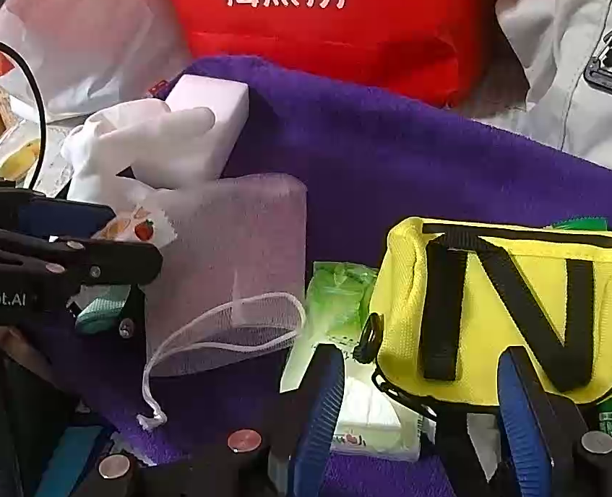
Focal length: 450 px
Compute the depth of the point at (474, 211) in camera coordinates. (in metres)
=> 0.220 m
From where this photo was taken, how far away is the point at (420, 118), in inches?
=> 9.1 in
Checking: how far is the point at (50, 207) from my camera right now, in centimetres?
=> 20.2 cm
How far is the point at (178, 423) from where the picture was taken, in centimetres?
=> 17.2 cm
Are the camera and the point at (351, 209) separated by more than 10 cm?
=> Yes
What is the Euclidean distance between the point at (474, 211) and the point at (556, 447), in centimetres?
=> 16.9 cm
